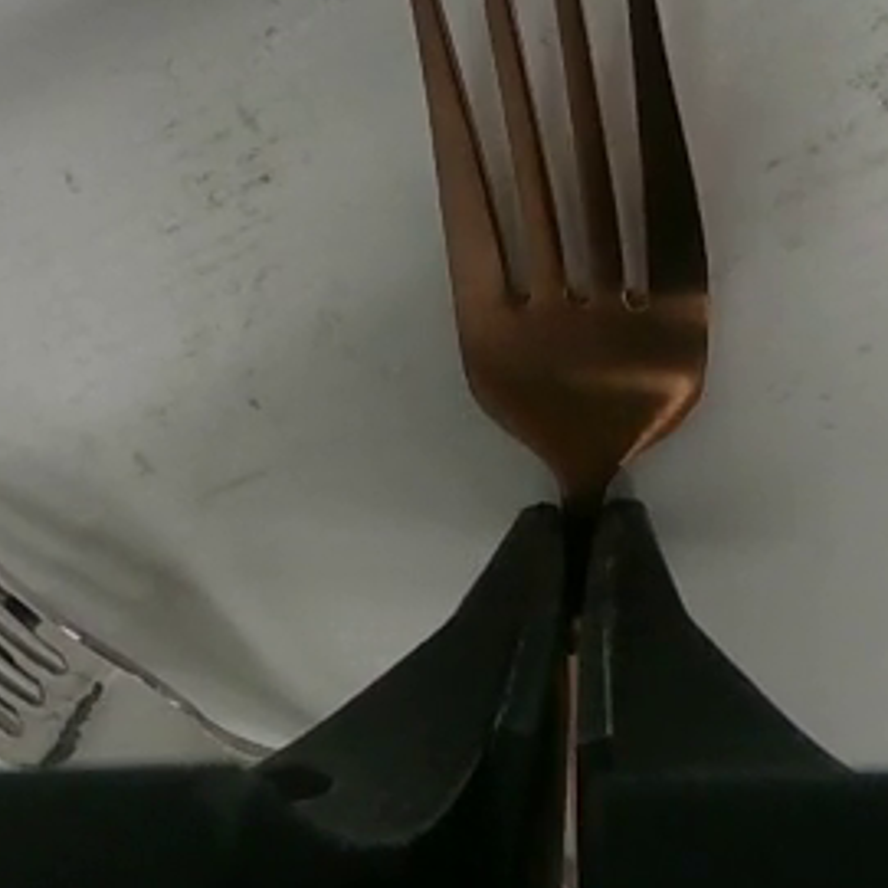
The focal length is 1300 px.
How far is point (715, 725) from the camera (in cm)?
8.3
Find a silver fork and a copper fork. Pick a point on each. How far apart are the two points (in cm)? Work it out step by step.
Silver fork: pixel (21, 679), depth ~ 16.9 cm
Copper fork: pixel (588, 362), depth ~ 13.5 cm
Offset in the image plane ~ 8.7 cm
Depth offset = 16.9 - 13.5 = 3.4 cm
Total distance = sqrt(offset in the image plane**2 + depth offset**2) = sqrt(8.7**2 + 3.4**2) = 9.3 cm
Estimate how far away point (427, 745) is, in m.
0.080
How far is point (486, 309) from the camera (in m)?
0.134
